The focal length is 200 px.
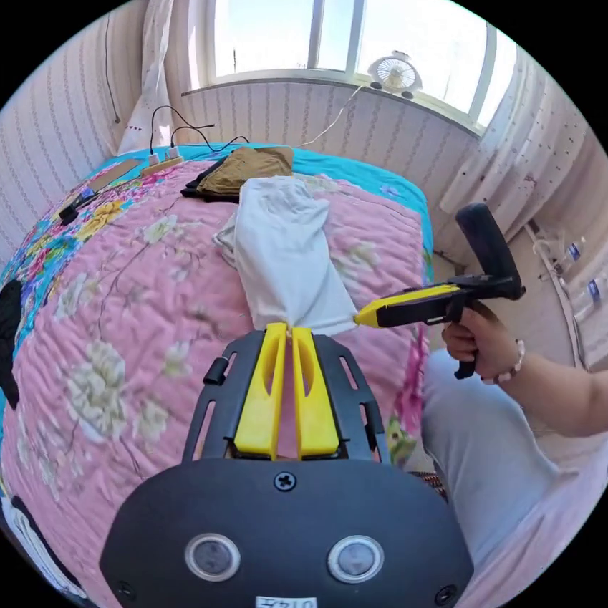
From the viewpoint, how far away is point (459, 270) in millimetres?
1292

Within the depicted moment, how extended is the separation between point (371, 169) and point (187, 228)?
64.3 centimetres

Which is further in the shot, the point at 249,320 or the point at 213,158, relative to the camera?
the point at 213,158

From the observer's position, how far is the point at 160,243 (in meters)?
0.360

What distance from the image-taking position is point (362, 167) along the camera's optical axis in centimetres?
63.0

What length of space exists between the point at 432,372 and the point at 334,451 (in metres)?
0.348

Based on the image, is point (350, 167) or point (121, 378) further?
point (350, 167)

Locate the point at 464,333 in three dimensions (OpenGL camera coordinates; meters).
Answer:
(0.169, -0.026, -0.171)

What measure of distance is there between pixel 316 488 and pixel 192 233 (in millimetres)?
468

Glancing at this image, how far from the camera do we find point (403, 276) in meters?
0.365

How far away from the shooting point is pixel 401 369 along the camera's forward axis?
279 mm

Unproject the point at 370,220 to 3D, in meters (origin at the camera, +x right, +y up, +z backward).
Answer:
(0.160, 0.202, -0.451)

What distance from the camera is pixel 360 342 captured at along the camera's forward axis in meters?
0.283

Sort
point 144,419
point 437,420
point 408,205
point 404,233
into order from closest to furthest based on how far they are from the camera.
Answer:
point 144,419, point 437,420, point 404,233, point 408,205

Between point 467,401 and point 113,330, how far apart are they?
611mm

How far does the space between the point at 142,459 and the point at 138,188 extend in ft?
2.791

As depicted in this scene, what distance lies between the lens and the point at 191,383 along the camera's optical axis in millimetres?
225

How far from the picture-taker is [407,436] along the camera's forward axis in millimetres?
248

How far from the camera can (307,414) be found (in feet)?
0.221

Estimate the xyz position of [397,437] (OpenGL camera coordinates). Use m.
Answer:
(0.144, -0.194, -0.241)

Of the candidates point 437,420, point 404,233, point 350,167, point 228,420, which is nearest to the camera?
point 228,420

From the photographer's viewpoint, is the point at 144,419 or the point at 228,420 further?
the point at 144,419

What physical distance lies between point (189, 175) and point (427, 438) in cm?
93.1
